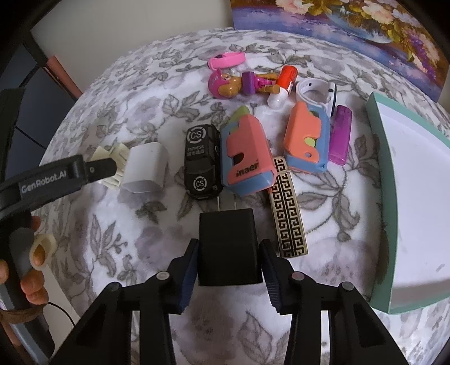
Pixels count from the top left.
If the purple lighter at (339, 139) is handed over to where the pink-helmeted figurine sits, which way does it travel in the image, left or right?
left

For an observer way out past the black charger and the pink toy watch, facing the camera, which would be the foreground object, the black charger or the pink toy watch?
the pink toy watch

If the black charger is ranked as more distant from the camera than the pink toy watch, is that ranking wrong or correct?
wrong

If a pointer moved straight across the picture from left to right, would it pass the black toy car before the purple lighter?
yes

